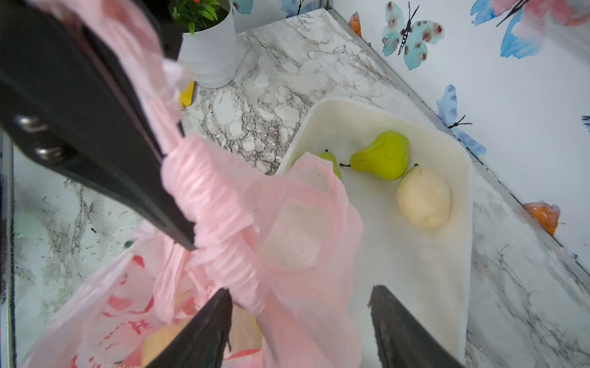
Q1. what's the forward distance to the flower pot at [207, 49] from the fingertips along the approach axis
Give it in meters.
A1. 0.332 m.

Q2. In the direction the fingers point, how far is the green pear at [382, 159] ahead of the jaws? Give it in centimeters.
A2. Looks like 23.3 cm.

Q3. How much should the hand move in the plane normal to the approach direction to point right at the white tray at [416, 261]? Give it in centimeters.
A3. To line the gripper up with the white tray at [416, 261] in its own frame, it should move 17.5 cm right and 14.5 cm down.

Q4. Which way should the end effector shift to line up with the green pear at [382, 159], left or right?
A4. For the green pear at [382, 159], it's right.

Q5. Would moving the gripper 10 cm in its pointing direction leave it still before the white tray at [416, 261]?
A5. Yes

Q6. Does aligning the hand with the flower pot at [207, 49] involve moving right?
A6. No

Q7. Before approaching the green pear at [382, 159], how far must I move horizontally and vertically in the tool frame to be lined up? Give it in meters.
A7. The sideways and vertical offset from the gripper's axis to the green pear at [382, 159] is 0.127 m right and 0.021 m down.

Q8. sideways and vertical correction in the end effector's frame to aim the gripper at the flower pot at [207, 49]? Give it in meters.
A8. In the tool frame, pointing the fingers straight at the flower pot at [207, 49] calls for a shift of 0.150 m left and 0.121 m up.

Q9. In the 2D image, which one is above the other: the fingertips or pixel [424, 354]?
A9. The fingertips appear above pixel [424, 354] in the 2D image.

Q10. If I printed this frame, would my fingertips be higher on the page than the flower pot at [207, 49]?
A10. No.

